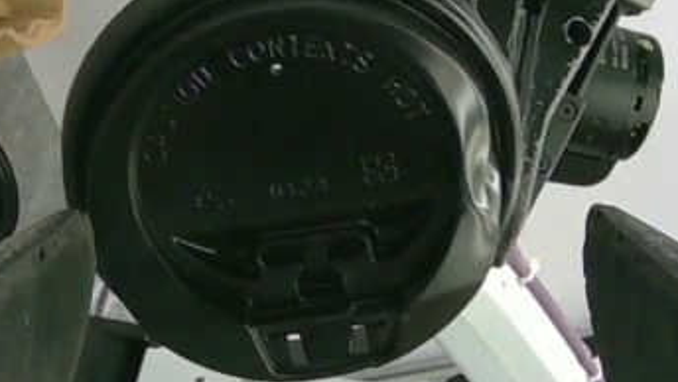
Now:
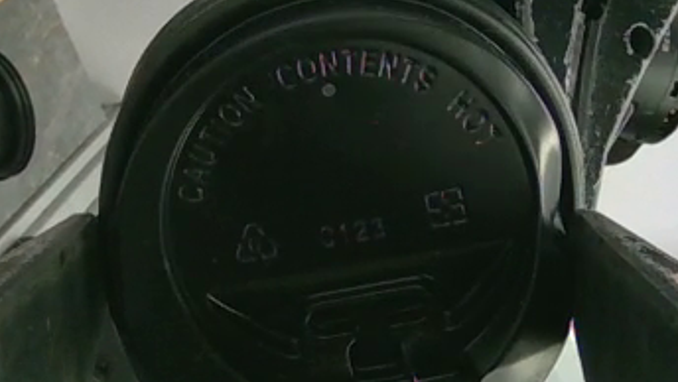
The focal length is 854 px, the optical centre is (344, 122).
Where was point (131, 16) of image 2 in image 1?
hidden
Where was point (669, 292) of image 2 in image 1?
on the gripper
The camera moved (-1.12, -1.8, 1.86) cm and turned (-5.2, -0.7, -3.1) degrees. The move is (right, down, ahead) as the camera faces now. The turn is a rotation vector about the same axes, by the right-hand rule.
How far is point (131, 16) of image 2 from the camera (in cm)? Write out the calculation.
In image 1: hidden, so can't triangulate
Depth ≈ 78.5 cm
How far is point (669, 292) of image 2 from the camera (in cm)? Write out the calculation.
In image 1: it moves with the camera, so can't triangulate
Depth ≈ 10.3 cm
